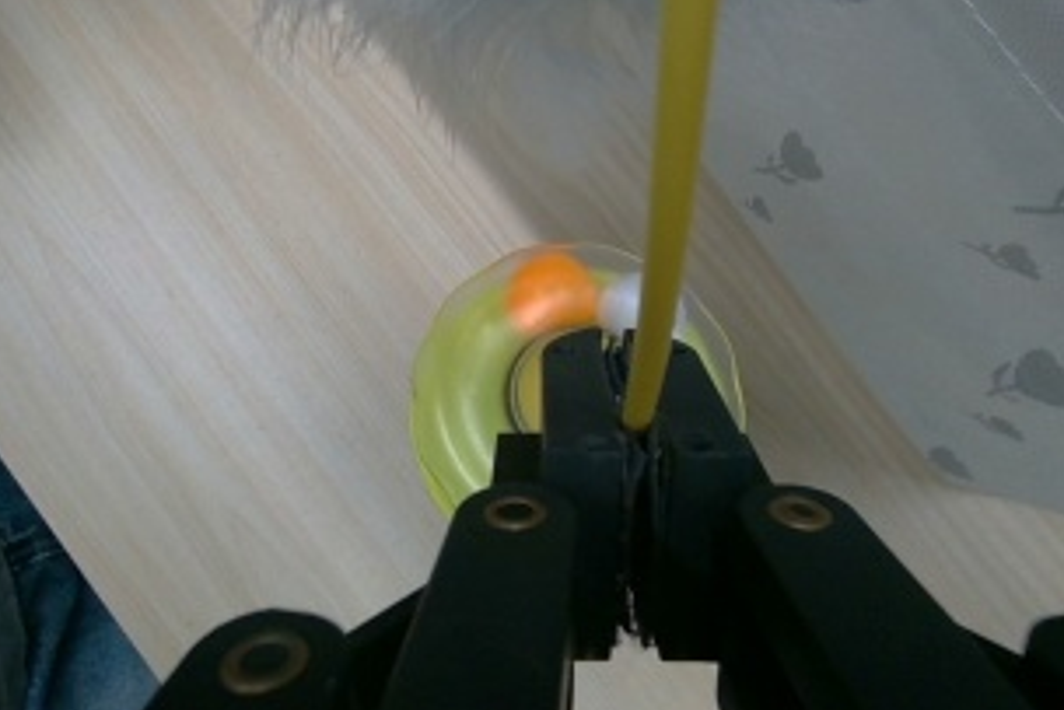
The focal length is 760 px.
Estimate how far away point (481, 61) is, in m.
0.335
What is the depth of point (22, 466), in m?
0.322
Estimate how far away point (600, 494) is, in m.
0.084
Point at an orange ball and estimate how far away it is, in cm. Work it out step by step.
Location: (554, 285)
Edges: (509, 293), (596, 293)
Apparent size = 596 − 509 = 87 px
Physical size ≈ 1.9 cm
Depth = focal length × physical size ÷ apparent size = 760 × 1.9 ÷ 87 = 16.6 cm
